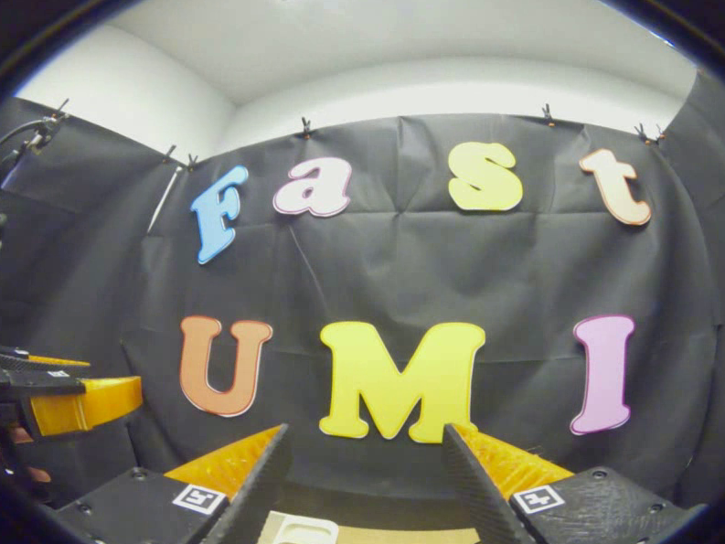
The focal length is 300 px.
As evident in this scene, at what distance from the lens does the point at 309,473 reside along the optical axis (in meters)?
0.542

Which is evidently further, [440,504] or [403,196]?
[403,196]

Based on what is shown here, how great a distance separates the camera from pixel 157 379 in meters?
0.713

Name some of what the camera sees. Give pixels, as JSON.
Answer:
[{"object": "white ceiling", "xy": [367, 38]}]

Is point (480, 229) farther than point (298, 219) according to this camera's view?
No

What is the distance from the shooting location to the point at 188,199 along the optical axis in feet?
3.304

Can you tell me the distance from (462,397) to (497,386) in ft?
0.260

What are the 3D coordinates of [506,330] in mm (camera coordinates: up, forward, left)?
(-128, 570, -302)

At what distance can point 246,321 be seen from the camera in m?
0.728

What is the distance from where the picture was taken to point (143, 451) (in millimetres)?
630

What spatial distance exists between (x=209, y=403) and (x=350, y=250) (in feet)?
1.917

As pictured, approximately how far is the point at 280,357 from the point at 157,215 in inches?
36.83

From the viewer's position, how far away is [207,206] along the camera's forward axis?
36.95 inches

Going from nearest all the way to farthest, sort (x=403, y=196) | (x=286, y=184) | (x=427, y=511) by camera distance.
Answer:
(x=427, y=511), (x=403, y=196), (x=286, y=184)

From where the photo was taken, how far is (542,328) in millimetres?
549

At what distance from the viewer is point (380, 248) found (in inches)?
28.42

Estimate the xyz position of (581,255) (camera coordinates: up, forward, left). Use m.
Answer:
(0.070, 0.575, -0.508)

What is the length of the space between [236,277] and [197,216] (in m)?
0.358
